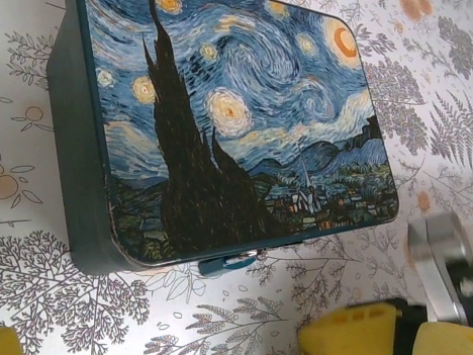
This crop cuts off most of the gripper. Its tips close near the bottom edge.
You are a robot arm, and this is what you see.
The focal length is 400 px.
In end-effector terms, how much left/right and up/down until the tool tip points at the box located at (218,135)? Answer: right: 2 mm; up: 23 mm
Determine the axial distance between the fingertips and the box. Answer: 95 mm
